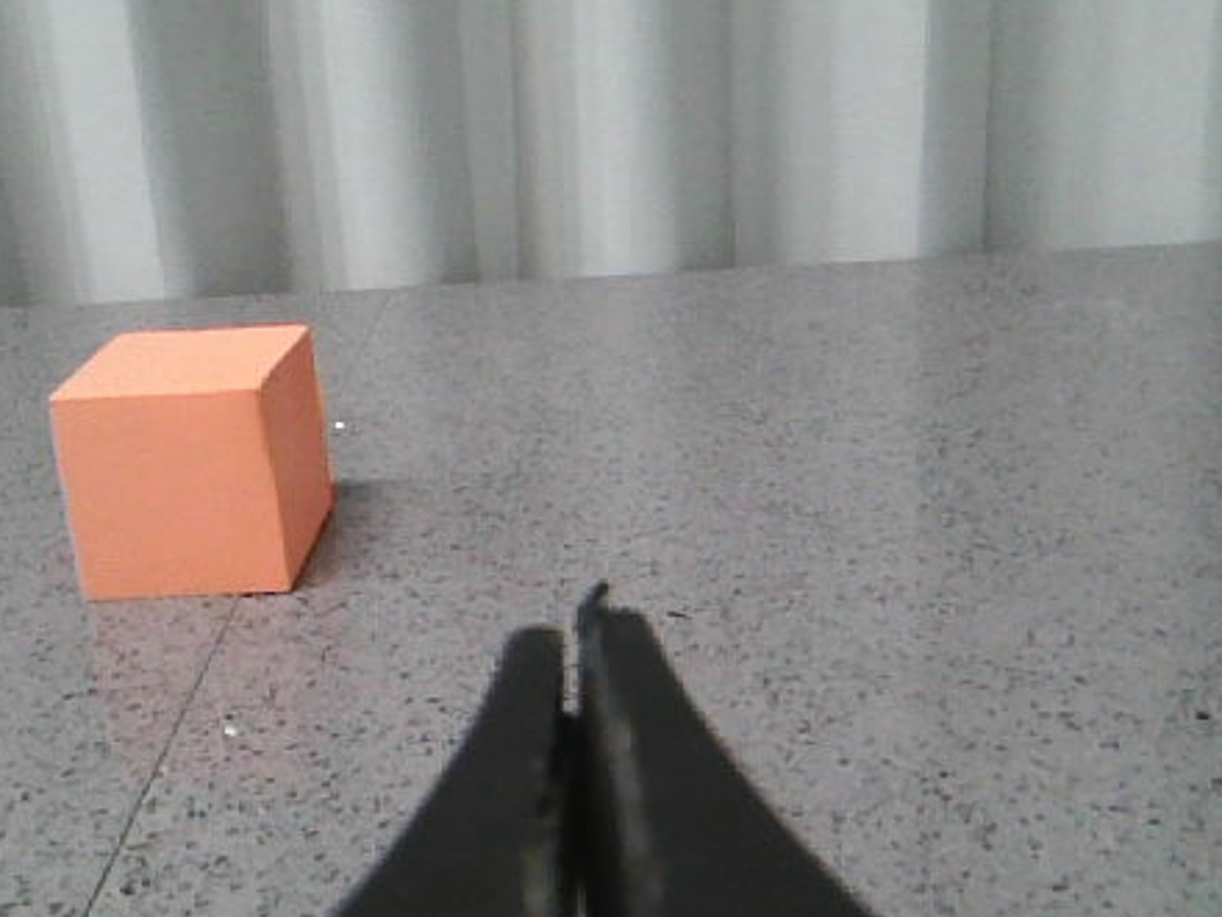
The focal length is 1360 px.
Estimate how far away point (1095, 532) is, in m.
0.399
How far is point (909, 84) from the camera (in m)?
0.686
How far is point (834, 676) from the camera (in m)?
0.334
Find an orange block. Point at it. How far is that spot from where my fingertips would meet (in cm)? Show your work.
Where the fingertips would meet: pixel (590, 721), depth ≈ 11.7 cm
Orange block: pixel (184, 432), depth ≈ 38.1 cm
Ahead = object depth - fingertip depth = 38.1 - 11.7 = 26.4 cm
Right of the fingertips ≈ -10.6 cm
Down from the fingertips ≈ -0.8 cm
Distance = √(ahead² + right² + down²) = √(26.4² + (-10.6)² + (-0.8)²) = 28.5 cm
